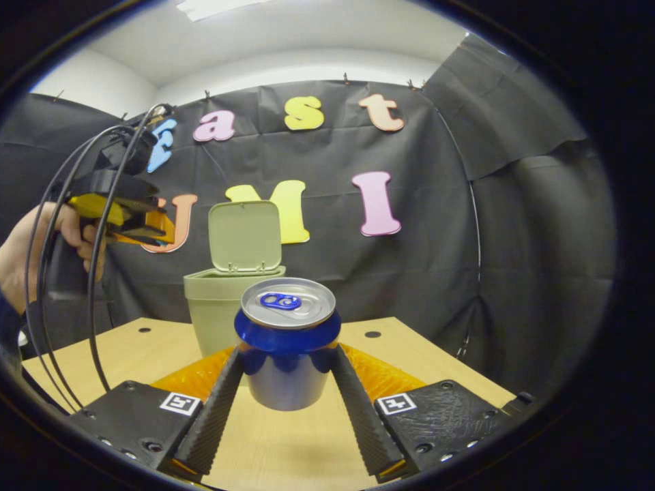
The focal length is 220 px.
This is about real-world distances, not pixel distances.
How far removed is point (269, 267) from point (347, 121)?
34.26 inches

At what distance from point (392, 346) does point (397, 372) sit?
572mm

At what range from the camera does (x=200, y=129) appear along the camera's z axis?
871 millimetres

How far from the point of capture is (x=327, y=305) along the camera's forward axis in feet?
0.37

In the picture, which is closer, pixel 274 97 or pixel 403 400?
pixel 403 400

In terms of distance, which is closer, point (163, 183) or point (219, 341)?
point (219, 341)

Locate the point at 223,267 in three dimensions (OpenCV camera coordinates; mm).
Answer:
(-274, 66, 532)

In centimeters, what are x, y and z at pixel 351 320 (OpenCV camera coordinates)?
(10.6, 34.9, 85.4)

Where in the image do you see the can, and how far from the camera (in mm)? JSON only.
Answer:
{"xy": [288, 345], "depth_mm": 93}

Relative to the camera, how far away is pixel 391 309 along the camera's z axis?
2.806ft

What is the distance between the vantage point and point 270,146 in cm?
90.4

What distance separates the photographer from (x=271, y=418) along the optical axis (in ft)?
0.87

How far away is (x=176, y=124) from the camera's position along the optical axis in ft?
2.76

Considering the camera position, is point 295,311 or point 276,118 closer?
point 295,311

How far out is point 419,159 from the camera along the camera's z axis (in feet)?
2.80

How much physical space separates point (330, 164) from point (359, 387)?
0.95 m

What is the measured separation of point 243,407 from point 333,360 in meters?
0.36

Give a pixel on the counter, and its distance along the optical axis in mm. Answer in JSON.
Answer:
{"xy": [418, 361], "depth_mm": 459}

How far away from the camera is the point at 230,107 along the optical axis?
0.90m
